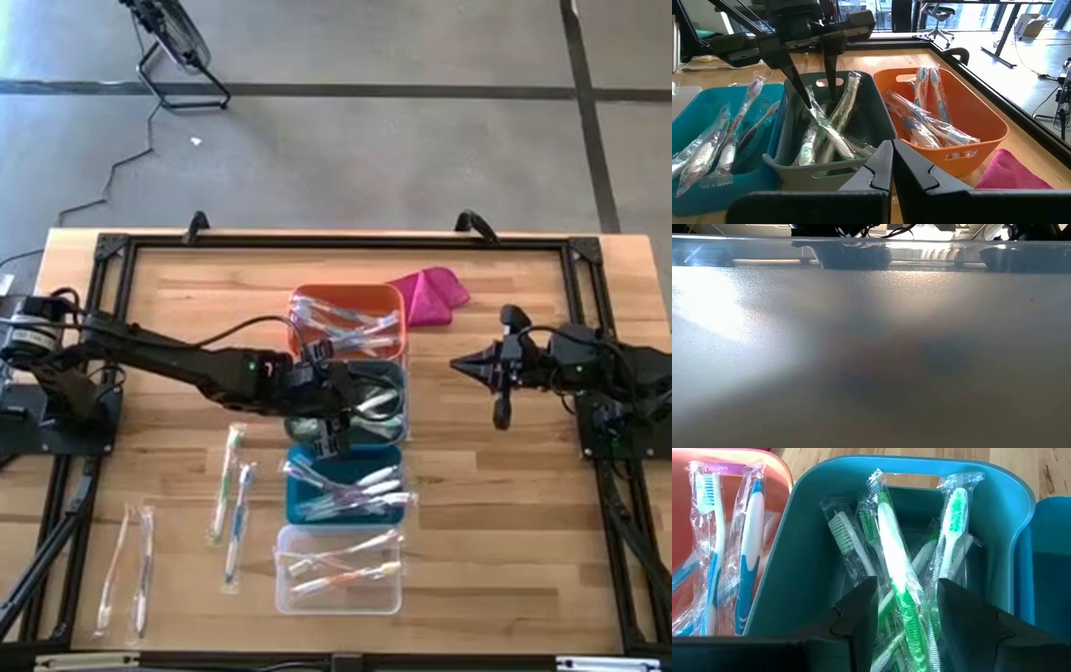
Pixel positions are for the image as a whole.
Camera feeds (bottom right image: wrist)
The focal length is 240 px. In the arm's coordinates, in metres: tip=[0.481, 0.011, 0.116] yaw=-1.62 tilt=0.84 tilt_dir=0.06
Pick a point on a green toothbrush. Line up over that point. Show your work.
Green toothbrush: pixel (896, 575)
Spot straight below the gripper: (911, 610)
Offset right in the image: about -0.008 m
Offset up in the image: about 0.021 m
Image right, in the arm's axes = (cos(yaw), sin(yaw)) = (cos(-1.62), sin(-1.62)) = (-0.049, -0.999)
Image up, in the arm's axes = (-sin(yaw), cos(yaw)) = (0.999, -0.049)
Move = offset right * image right + offset up * image up = -0.008 * (-0.049, -0.999) + 0.021 * (0.999, -0.049) = (0.021, 0.007) m
New position = tip + move = (0.481, 0.011) + (0.021, 0.007) = (0.502, 0.018) m
Distance to move = sqrt(0.021^2 + 0.007^2) = 0.022 m
Lined up before moving (within 0.02 m)? 0.022 >= 0.02, so no
